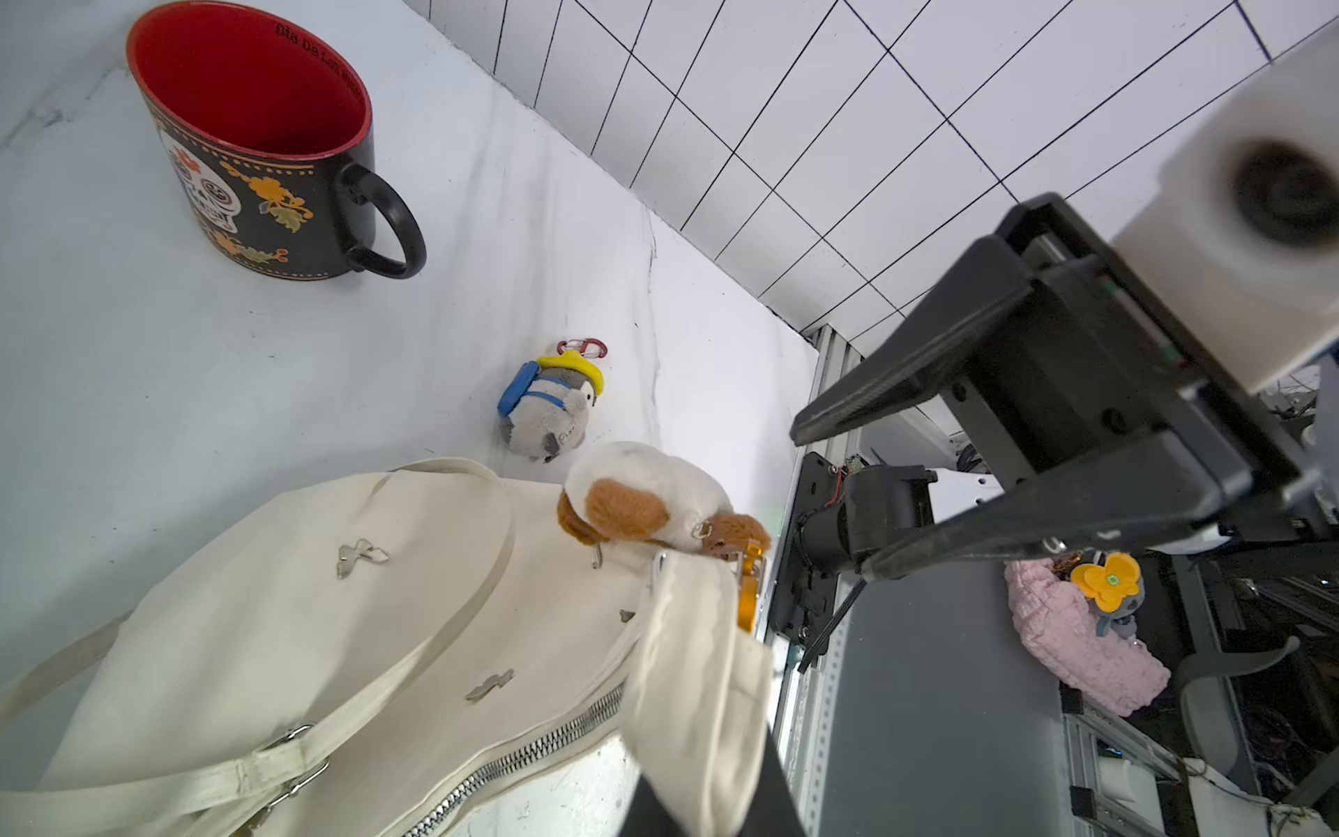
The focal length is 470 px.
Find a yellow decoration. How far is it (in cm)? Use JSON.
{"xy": [1109, 585], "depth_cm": 60.4}
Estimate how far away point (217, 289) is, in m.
0.307
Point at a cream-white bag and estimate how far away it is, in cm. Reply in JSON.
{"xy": [397, 612], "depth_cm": 26.9}
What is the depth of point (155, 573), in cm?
25.2
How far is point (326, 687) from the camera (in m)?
0.242
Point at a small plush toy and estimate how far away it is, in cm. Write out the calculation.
Position in the image: (555, 388)
Opposite edges: (527, 455), (569, 350)
Apparent size = sqrt((569 - 527)^2 + (455 - 350)^2) = 113 px
True size ≈ 8.6 cm
Distance = focal length * true size / apparent size = 470 * 8.6 / 113 = 35.8 cm
